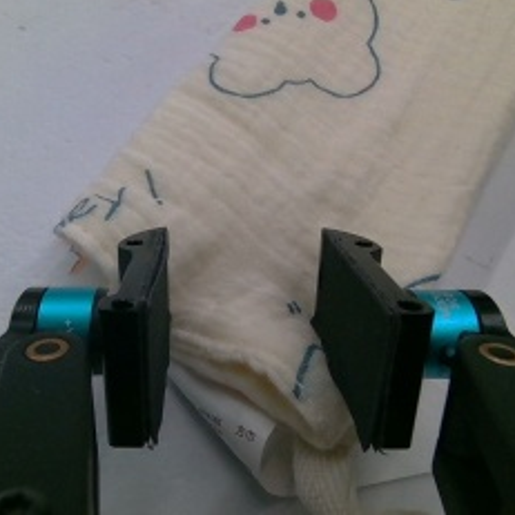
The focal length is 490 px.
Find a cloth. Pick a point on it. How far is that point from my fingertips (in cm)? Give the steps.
Where the fingertips would meet: at (239, 279), depth ≈ 11.4 cm
Cloth: at (337, 125), depth ≈ 13.1 cm
Ahead = object depth − fingertip depth = 13.1 − 11.4 = 1.7 cm
Right of the fingertips ≈ 2.8 cm
Down from the fingertips ≈ -4.0 cm
Total distance = √(ahead² + right² + down²) = √(1.7² + 2.8² + (-4.0)²) = 5.2 cm
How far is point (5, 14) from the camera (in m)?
0.172
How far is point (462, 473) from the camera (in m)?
0.065
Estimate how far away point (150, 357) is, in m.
0.072
